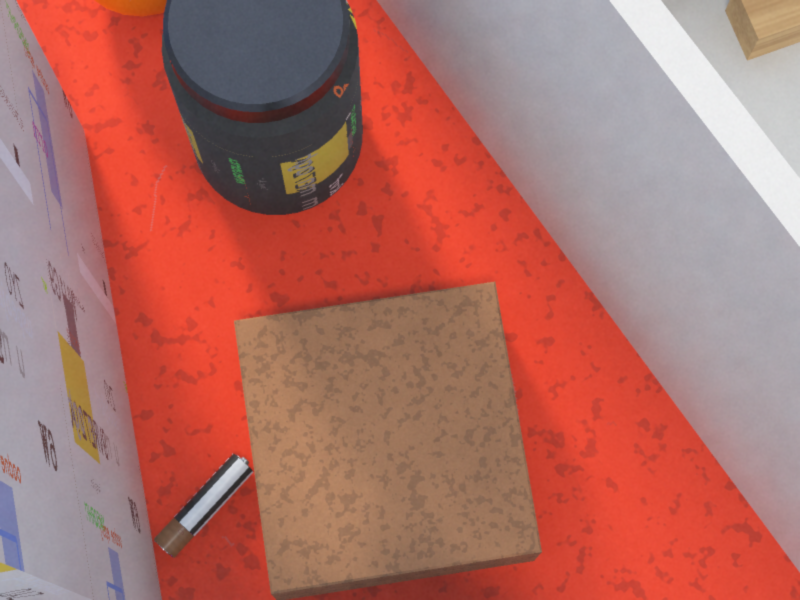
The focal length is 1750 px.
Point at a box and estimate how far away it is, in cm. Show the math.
Position in the image: (386, 441)
Edge pixels: (365, 301), (407, 580)
Size in the image = sqrt((407 - 365)^2 + (580 - 301)^2) = 282 px
Actual size: about 10.2 cm
Distance from the camera = focal length * actual size / size in the image = 1750 * 10.2 / 282 = 63.3 cm
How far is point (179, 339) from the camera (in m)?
0.678
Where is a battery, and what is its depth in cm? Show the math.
Position in the image: (203, 505)
Edge pixels: (163, 549), (246, 459)
Size in the image = sqrt((246 - 163)^2 + (549 - 459)^2) = 122 px
Actual size: about 4.5 cm
Distance from the camera = focal length * actual size / size in the image = 1750 * 4.5 / 122 = 64.5 cm
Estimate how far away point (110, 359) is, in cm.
63.8
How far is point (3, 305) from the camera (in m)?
0.439
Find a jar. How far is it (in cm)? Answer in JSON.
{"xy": [267, 97], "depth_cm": 57.5}
